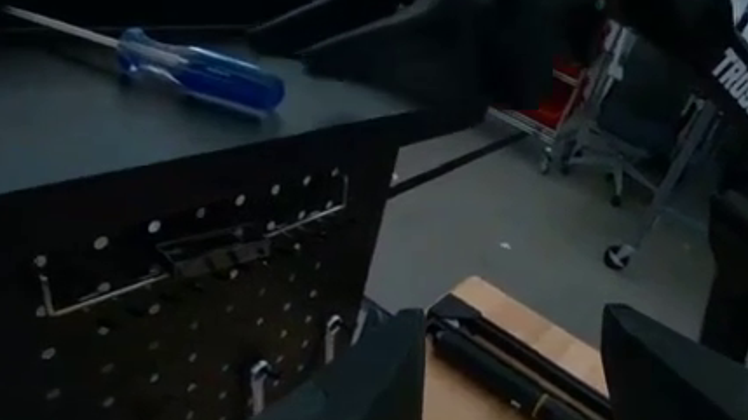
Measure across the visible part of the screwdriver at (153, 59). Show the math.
Real size ≈ 16.9 cm
Endpoints: (17, 18), (281, 99)
Size in the image = √((281 - 17)² + (99 - 18)²) = 276 px
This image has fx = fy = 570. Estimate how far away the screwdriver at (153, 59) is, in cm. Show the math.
Depth = focal length · real size / size in the image = 570 · 16.9 / 276 = 34.9 cm
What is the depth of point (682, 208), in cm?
338.2
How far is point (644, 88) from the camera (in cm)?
346.5
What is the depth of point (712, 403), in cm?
6.7
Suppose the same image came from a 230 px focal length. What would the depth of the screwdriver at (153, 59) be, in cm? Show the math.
Depth = focal length · real size / size in the image = 230 · 16.9 / 276 = 14.1 cm
